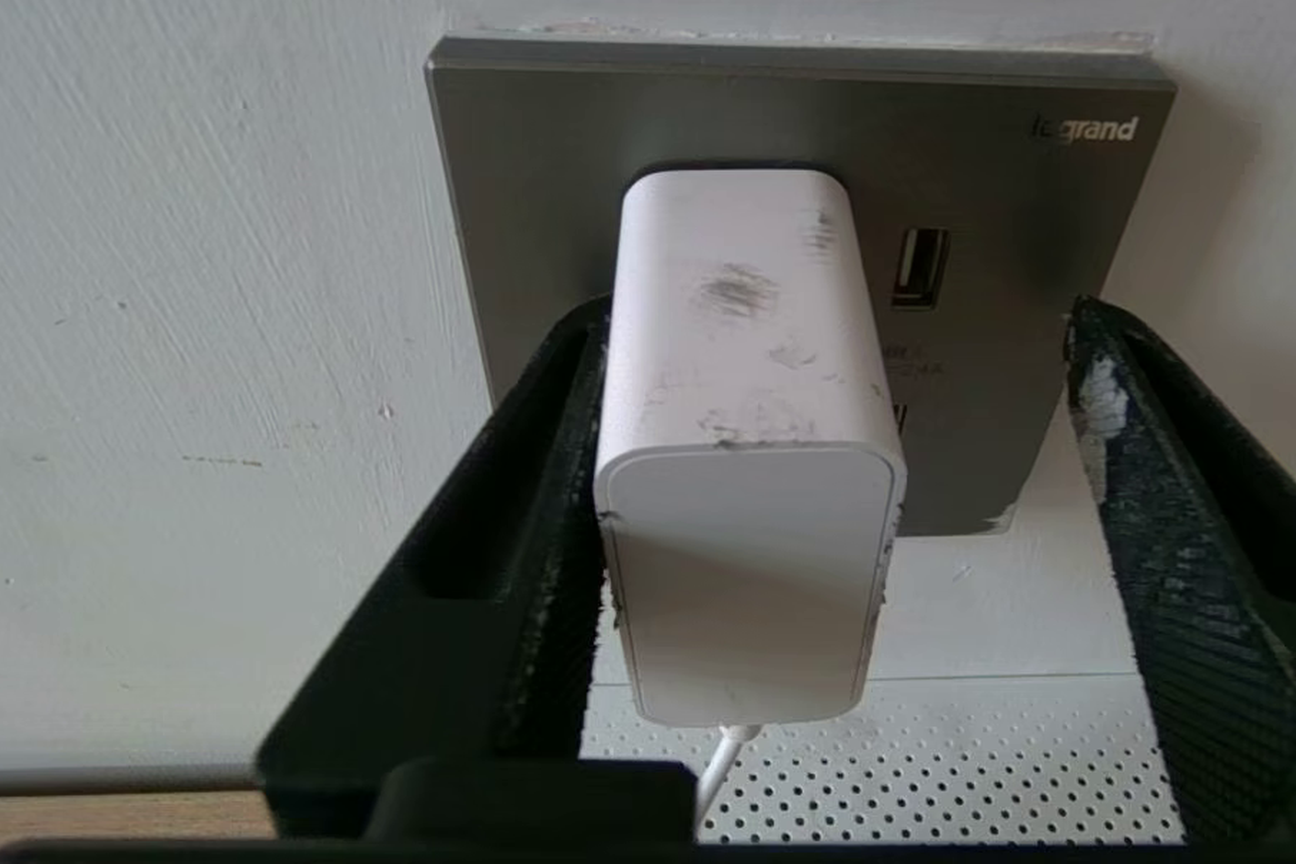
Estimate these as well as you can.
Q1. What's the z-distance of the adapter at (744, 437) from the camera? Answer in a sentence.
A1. The adapter at (744, 437) sits 8.1 centimeters from the camera.

